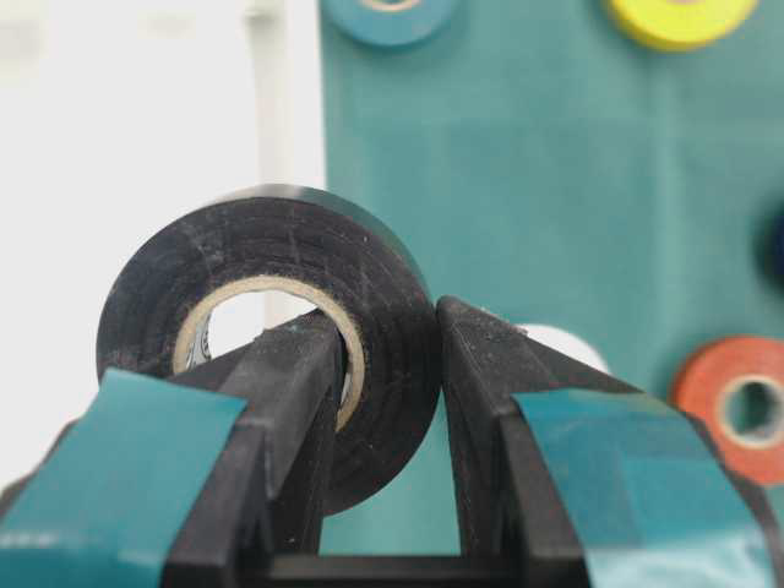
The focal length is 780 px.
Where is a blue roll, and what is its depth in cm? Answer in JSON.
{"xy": [385, 23], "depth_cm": 40.3}
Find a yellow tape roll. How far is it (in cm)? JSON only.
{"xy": [668, 25], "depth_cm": 39.4}
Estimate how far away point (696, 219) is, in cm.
41.3
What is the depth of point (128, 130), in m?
0.42
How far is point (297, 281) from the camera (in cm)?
14.6
